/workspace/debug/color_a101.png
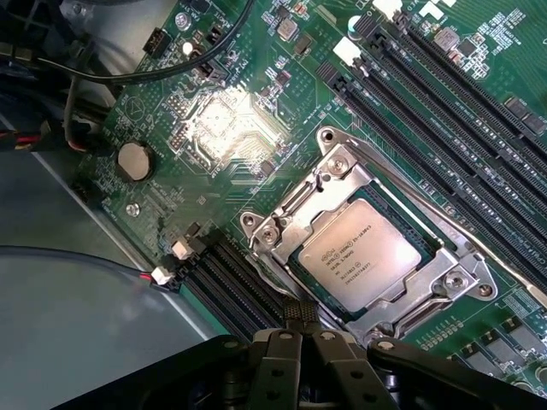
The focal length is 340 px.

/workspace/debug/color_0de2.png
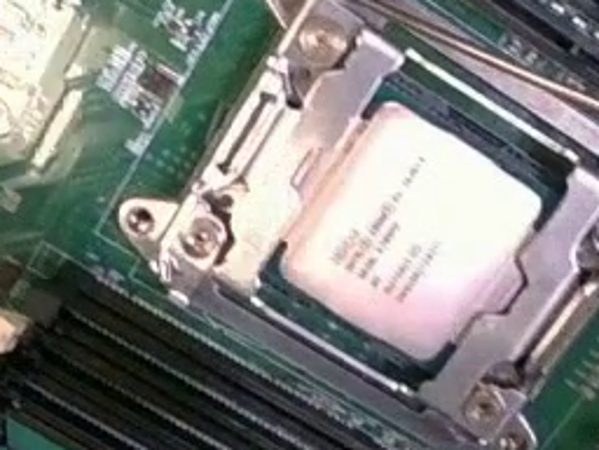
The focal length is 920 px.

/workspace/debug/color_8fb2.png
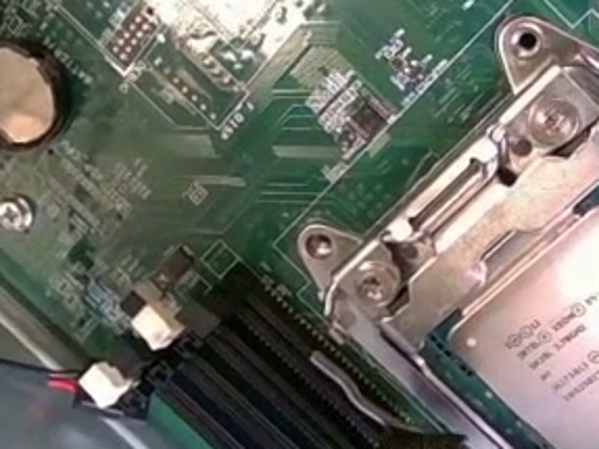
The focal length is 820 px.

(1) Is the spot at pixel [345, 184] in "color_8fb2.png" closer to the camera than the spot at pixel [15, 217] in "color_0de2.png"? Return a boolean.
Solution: True
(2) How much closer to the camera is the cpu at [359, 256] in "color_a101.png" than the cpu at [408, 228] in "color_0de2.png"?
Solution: 0.034 m
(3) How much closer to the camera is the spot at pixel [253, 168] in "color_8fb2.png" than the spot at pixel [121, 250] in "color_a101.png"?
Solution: 0.026 m
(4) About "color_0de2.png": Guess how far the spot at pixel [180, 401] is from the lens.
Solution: Roughly 0.197 m
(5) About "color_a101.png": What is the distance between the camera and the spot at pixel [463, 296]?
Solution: Roughly 0.144 m
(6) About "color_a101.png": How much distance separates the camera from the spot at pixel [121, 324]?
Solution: Roughly 0.174 m
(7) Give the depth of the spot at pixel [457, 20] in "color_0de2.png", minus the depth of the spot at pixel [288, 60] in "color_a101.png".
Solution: 0.030 m
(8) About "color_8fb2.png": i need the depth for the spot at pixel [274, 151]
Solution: Roughly 0.159 m
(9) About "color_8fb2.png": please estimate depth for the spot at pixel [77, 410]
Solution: Roughly 0.181 m
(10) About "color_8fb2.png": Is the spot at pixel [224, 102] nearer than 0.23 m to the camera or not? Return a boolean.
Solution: True
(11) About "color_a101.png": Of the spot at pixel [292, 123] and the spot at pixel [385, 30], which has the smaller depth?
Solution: The spot at pixel [385, 30]
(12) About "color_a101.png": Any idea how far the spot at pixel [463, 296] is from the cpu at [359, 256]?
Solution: Roughly 0.048 m
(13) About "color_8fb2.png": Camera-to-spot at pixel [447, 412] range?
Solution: Roughly 0.164 m
